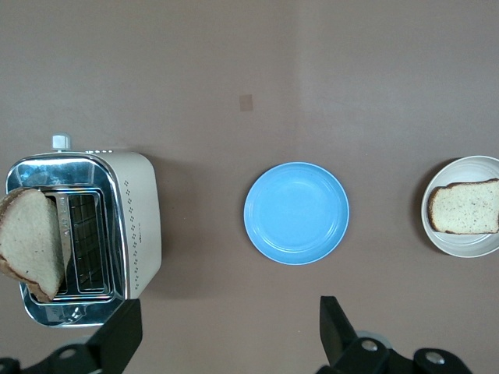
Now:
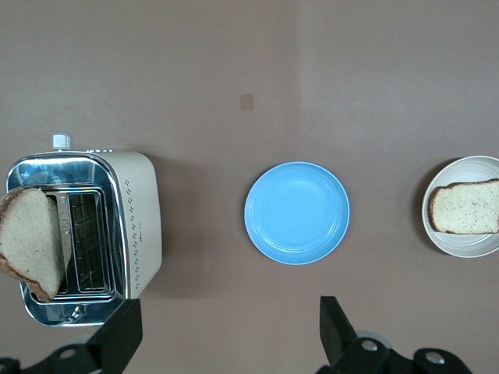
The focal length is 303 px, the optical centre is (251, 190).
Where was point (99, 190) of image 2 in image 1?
[98, 191]
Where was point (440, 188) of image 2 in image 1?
[440, 188]
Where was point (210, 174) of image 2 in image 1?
[210, 174]
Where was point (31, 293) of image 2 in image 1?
[31, 294]
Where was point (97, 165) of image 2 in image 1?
[96, 166]
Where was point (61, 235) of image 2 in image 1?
[61, 236]
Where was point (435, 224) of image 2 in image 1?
[434, 224]
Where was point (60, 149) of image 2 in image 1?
[59, 150]
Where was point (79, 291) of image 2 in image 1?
[78, 292]
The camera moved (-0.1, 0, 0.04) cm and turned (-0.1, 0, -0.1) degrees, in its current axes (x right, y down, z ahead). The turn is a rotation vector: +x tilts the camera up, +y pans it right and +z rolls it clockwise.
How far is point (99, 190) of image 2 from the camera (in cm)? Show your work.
Same point in image 1: (98, 191)
Lens distortion: small
With the camera's turn undone = (98, 191) rotated by (0.1, 0, 0.1) degrees = (98, 190)
Shift in x = 98 - 99 = -1 px, too small to triangulate
Depth ≈ 40.0 cm
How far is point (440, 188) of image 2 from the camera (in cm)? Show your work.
Same point in image 1: (440, 188)
Lens distortion: small
With the camera's turn undone = (440, 188) rotated by (0.1, 0, 0.1) degrees = (440, 188)
Shift in x = 440 - 440 = 0 px, too small to triangulate
Depth ≈ 57.2 cm
